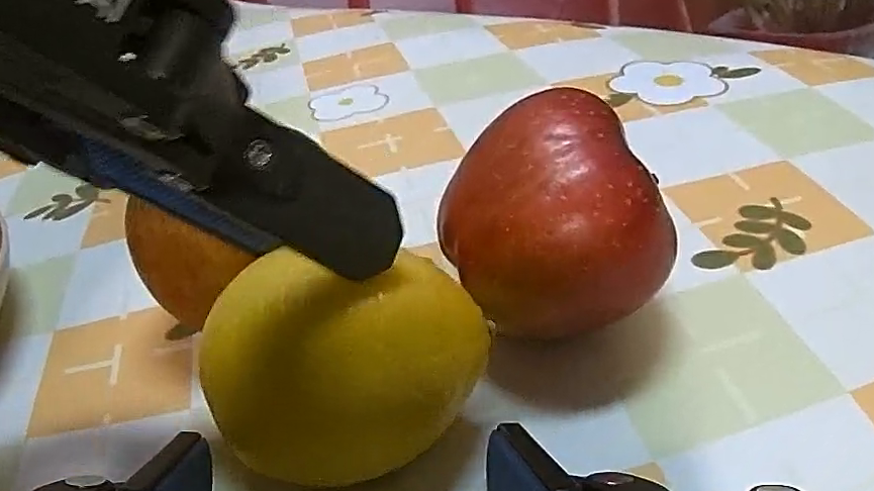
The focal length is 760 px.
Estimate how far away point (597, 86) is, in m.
0.329
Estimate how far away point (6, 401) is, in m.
0.230
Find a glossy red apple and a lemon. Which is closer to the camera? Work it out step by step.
Glossy red apple: at (555, 221), depth ≈ 16.7 cm
Lemon: at (330, 381), depth ≈ 14.3 cm
Depths: 14.3 < 16.7
Closer: lemon
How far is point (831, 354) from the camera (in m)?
0.168
